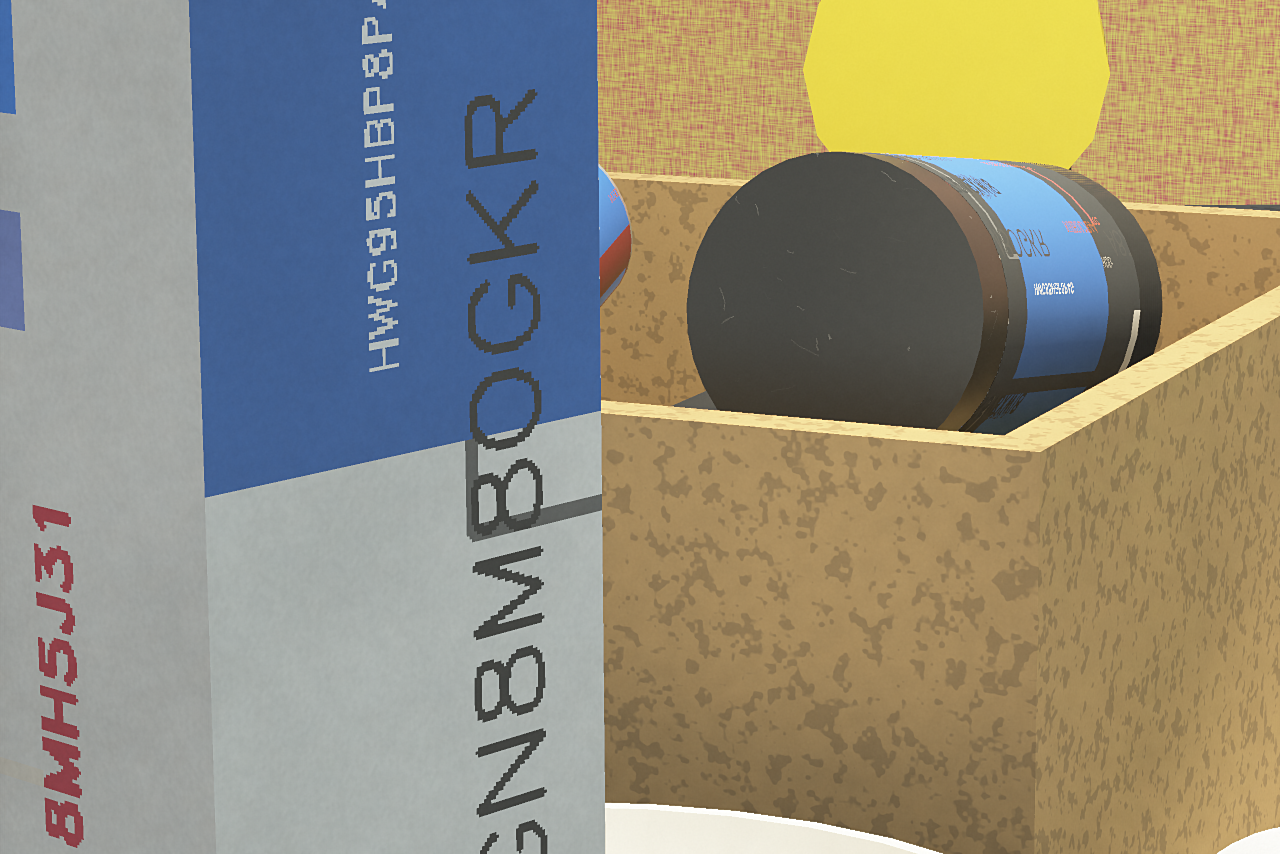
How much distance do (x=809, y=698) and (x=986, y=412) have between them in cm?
10.7

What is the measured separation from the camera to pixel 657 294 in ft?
3.370

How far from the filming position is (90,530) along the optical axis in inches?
15.67

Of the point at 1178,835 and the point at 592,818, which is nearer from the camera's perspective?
the point at 592,818

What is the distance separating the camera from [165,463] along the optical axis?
38.8 cm

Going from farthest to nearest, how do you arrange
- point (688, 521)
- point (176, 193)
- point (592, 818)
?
point (688, 521) → point (592, 818) → point (176, 193)

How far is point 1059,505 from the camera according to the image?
2.254ft

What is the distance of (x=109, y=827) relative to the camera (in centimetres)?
40.4

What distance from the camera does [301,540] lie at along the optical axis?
39.5 centimetres

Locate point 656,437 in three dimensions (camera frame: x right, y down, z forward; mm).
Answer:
(3, 2, 708)

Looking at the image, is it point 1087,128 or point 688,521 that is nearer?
point 688,521

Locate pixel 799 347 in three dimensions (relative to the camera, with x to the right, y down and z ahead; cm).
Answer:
(3.3, -1.7, 78.1)

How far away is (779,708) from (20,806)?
0.309 meters

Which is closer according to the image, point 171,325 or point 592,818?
point 171,325

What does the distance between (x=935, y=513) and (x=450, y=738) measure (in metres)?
0.282

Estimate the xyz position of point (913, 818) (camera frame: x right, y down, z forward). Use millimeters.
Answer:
(51, 73, 700)

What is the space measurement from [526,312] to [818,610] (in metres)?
0.293

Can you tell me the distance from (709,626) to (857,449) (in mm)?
48

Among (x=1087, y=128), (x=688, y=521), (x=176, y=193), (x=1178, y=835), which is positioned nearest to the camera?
(x=176, y=193)

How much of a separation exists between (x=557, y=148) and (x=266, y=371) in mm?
47

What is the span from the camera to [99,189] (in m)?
0.388

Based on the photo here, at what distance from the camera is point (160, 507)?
1.277ft

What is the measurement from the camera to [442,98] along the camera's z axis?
1.316ft
